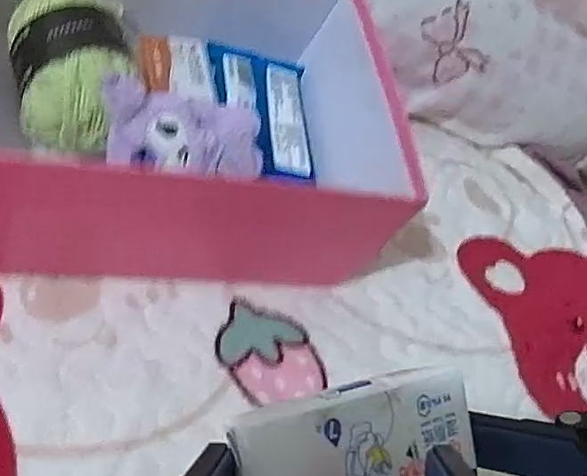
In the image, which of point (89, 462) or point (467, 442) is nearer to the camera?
point (467, 442)

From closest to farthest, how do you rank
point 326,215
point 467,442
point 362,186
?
point 467,442
point 326,215
point 362,186

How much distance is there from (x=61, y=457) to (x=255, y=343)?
5.44 inches

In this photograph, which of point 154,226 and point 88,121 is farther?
point 88,121

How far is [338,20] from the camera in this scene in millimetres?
486

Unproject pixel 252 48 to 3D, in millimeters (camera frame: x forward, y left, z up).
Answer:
(510, 33, 150)

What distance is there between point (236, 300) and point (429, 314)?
144 mm

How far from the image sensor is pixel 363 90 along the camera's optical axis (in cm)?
44.8

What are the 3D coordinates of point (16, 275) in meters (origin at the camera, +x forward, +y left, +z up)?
(0.361, 0.160, -0.019)

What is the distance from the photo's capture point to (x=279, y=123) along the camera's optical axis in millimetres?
482

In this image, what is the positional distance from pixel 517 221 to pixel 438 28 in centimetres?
18.3

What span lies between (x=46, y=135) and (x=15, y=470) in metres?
0.199

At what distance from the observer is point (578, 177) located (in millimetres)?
613

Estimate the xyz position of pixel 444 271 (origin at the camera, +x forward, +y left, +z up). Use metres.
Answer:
(0.498, -0.114, -0.025)

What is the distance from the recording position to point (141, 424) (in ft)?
1.131

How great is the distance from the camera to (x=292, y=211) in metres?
0.357

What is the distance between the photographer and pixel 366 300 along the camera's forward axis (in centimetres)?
45.6

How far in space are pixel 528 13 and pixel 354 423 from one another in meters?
0.494

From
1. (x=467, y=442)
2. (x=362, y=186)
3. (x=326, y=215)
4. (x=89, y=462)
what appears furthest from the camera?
(x=362, y=186)

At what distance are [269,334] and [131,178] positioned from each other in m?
0.150

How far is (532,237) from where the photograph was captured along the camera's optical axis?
0.564 metres

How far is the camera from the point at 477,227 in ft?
1.780

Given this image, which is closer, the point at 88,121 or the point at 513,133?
the point at 88,121
